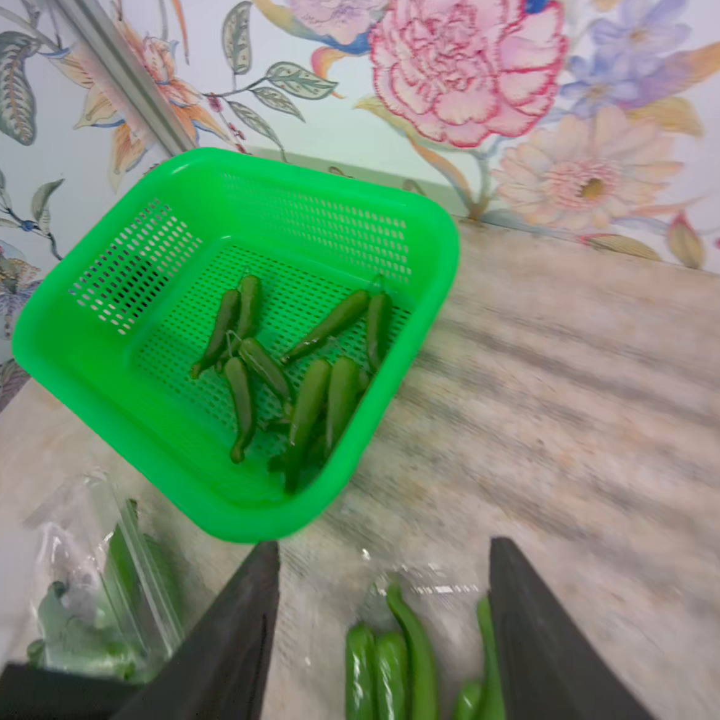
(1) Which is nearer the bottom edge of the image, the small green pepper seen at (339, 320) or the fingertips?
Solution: the fingertips
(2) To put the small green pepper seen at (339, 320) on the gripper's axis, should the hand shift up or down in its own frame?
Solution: down
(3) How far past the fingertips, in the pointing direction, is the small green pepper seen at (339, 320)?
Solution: around 295mm
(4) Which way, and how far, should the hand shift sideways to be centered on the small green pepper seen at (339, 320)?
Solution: left by 46mm
